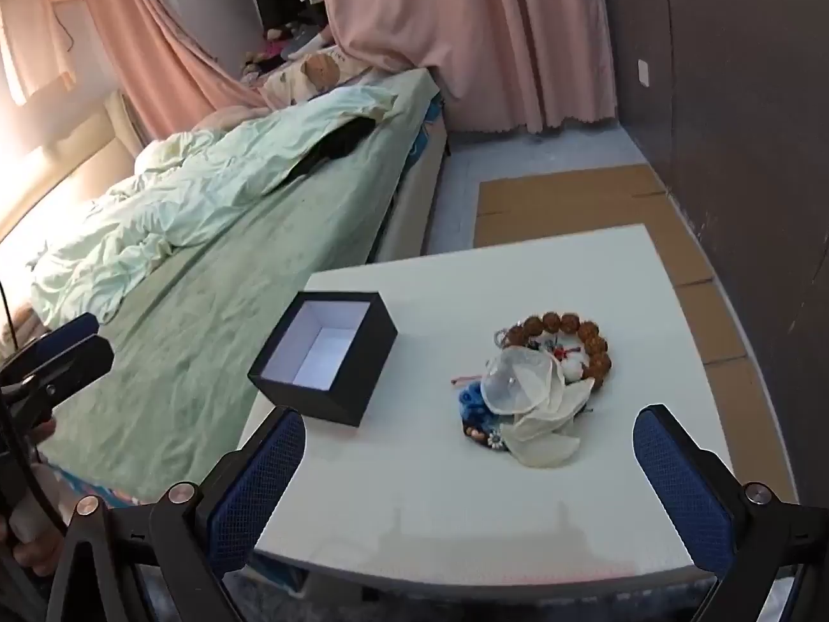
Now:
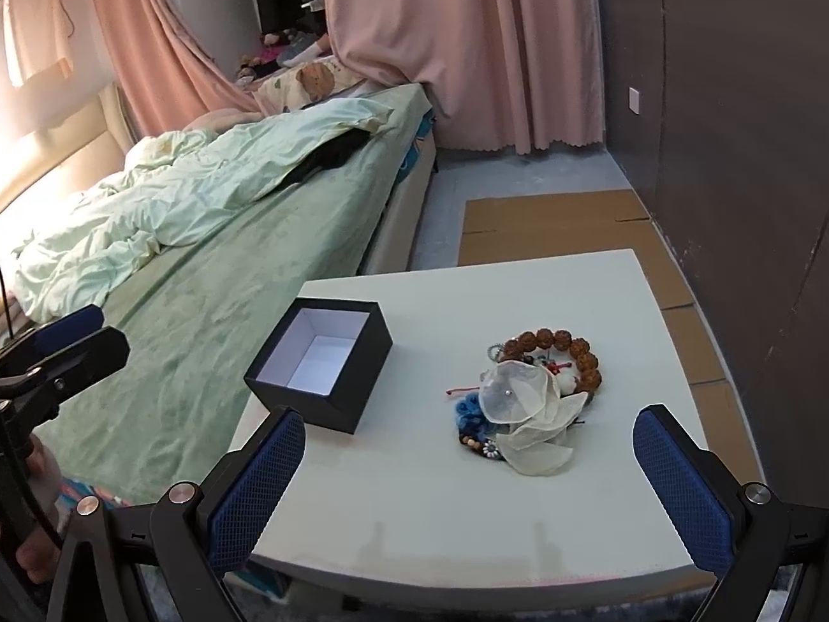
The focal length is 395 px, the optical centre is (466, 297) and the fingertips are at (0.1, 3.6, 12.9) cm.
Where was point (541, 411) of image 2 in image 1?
[545, 400]
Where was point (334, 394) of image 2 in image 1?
[334, 389]
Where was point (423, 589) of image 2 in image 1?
[430, 583]
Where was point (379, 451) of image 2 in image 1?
[384, 443]
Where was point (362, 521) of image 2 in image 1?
[371, 512]
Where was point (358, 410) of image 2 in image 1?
[362, 403]
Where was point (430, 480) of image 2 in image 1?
[435, 472]
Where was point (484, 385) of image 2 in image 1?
[488, 374]
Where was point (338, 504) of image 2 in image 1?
[343, 499]
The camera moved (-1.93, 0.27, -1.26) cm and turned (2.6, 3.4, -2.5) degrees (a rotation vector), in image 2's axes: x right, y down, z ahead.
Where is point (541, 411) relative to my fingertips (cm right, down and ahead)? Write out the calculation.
Same point in image 1: (545, 400)
Lens distortion: small
Without the rotation = (545, 400) rotated by (-2.6, -3.4, 2.5) degrees = (517, 421)
Disparity in x = 517 - 541 = -24 px
Pixels from centre = 517 - 466 = 51 px
Depth = (focal length · move right - pixels from centre · move ahead) / disparity = (395 · (-1.93) - 51 · (-1.26)) / (-24) = (-762.35 - (-64.26)) / (-24) = -698.09 / (-24) = 29.1 cm
Right of the camera ≈ 5.8 cm
Down from the camera ≈ 8.8 cm
Offset = (right, down, depth) - fingertips = (5.8, 8.8, 29.1) - (0.1, 3.6, 12.9) = (5.7, 5.2, 16.2) cm
Between the fingers? no
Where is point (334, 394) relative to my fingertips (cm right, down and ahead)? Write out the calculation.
Same point in image 1: (334, 389)
Lens distortion: small
Without the rotation = (334, 389) rotated by (-2.6, -3.4, 2.5) degrees = (301, 404)
Disparity in x = 301 - 334 = -33 px
Pixels from centre = 301 - 466 = -165 px
Depth = (focal length · move right - pixels from centre · move ahead) / disparity = (395 · (-1.93) - (-165) · (-1.26)) / (-33) = (-762.35 - 207.9) / (-33) = -970.25 / (-33) = 29.4 cm
Right of the camera ≈ -10.5 cm
Down from the camera ≈ 7.7 cm
Offset = (right, down, depth) - fingertips = (-10.5, 7.7, 29.4) - (0.1, 3.6, 12.9) = (-10.6, 4.1, 16.5) cm
Between the fingers? no
